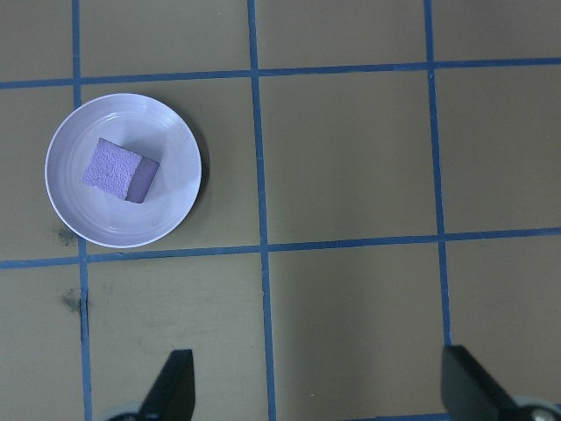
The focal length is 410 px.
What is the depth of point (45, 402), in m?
0.523
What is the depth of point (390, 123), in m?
0.550
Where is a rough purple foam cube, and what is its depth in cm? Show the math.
Pixel: (119, 171)
Edge pixels: (90, 159), (150, 185)
Span in pixels = √((150 − 90)² + (185 − 159)²) = 65 px
True span ≈ 7.7 cm
Distance = focal length × true span / span in pixels = 410 × 7.7 / 65 = 48.6 cm
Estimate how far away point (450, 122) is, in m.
0.552
